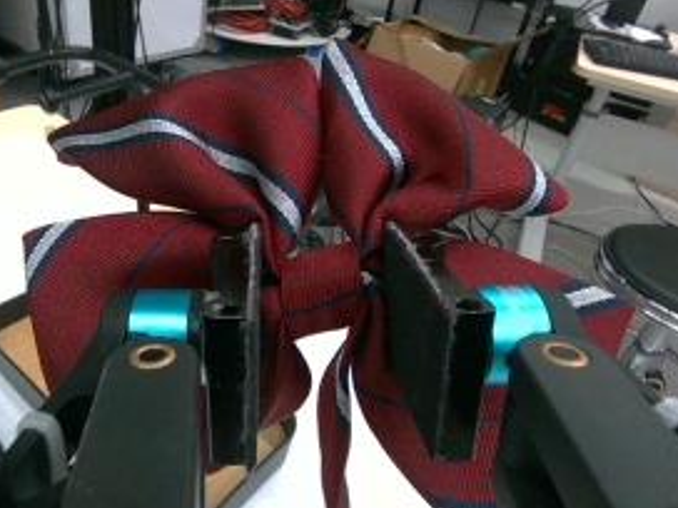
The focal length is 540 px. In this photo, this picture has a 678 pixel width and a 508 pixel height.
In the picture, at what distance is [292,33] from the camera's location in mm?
2727

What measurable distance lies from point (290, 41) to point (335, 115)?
2780 mm

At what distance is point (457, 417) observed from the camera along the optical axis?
0.256 ft

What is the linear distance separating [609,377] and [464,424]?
0.82 inches

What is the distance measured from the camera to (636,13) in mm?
1470

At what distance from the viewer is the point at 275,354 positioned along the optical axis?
0.091m

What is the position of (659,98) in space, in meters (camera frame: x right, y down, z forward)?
(0.623, -0.307, 1.149)

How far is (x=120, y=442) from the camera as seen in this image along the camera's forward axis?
51 millimetres

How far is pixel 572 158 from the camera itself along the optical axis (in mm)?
1637

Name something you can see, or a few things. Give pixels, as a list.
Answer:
- red striped bow tie [287, 163]

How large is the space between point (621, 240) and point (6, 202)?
103.5cm

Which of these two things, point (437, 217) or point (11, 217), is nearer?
point (437, 217)

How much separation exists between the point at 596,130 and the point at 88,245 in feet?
5.725

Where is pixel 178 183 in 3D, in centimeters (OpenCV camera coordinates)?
(-2.7, -1.2, 8.7)

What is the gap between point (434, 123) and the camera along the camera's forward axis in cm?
9.4

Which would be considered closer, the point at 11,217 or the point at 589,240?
the point at 11,217

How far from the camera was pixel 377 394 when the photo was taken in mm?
97

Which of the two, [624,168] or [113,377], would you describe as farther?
[624,168]
